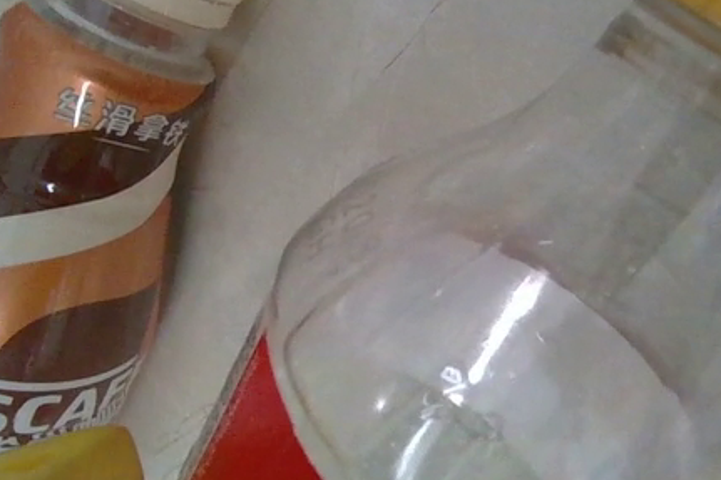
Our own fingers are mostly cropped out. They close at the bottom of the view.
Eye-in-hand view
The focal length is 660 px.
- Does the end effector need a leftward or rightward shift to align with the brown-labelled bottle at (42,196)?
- Left, no doubt.
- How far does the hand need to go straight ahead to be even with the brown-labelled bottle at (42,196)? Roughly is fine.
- 0.03 metres along the approach axis.
